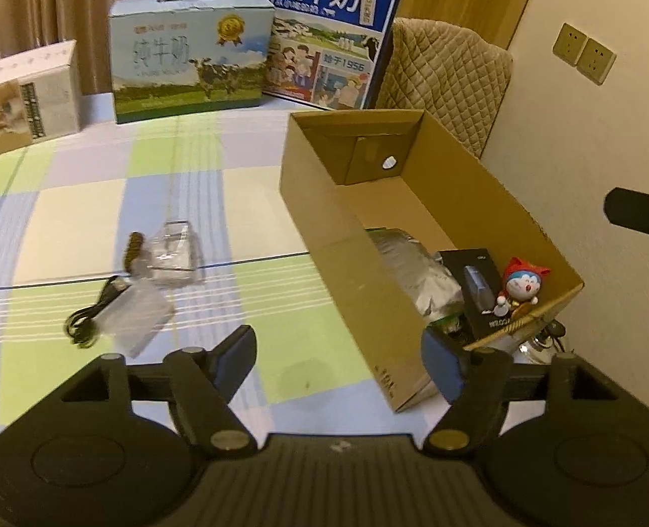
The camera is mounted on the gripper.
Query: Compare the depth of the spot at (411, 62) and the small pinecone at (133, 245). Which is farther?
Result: spot at (411, 62)
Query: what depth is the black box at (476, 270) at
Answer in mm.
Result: 428
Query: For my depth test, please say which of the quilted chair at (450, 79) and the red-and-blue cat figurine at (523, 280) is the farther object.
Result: quilted chair
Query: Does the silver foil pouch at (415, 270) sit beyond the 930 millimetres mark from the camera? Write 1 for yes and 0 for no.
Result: 0
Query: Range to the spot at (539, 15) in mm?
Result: 681
